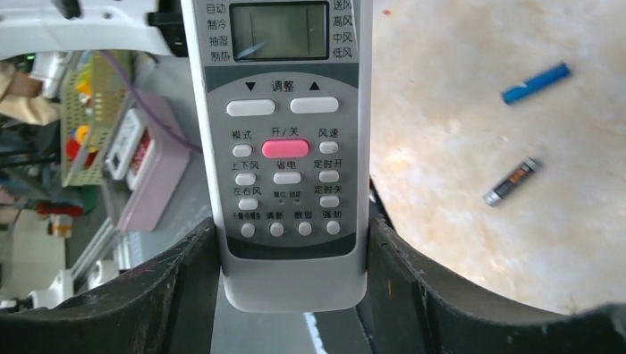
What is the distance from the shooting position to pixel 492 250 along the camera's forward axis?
27.9 cm

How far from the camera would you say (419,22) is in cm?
34.2

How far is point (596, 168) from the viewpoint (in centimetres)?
24.1

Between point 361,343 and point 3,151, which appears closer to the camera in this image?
point 361,343

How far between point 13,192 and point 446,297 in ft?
12.858

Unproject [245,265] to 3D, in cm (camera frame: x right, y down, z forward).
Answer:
(-2.3, 3.1, 13.4)

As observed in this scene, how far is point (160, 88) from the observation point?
0.712 m

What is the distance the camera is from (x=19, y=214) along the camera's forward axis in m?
4.304

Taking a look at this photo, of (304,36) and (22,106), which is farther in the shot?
(22,106)

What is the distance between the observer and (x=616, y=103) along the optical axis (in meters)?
0.237

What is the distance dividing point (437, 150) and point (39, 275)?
15.856 ft

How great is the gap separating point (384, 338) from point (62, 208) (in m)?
4.257

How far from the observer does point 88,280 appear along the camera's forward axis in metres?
0.827

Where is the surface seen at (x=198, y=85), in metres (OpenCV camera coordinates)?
(-0.033, -0.027, 0.113)

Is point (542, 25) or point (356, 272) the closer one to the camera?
point (356, 272)

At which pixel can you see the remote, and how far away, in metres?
[285, 126], 0.117 metres

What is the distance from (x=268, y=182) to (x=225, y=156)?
0.62 inches

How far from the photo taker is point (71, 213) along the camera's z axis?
12.156 feet
